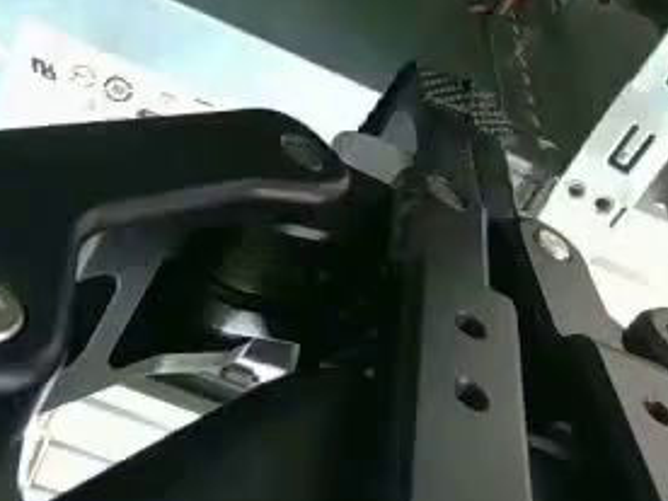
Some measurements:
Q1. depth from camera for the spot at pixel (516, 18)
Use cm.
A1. 28.3 cm, roughly.

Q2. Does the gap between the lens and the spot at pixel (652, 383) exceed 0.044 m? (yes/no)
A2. Yes.

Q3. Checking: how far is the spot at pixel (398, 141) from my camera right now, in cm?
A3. 14.9 cm or so.

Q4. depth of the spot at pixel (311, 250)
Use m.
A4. The depth is 0.111 m.

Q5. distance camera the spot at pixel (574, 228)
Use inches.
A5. Estimated at 8.6 in.

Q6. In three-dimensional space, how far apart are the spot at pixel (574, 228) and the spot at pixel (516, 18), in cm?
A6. I'd say 9.2 cm.

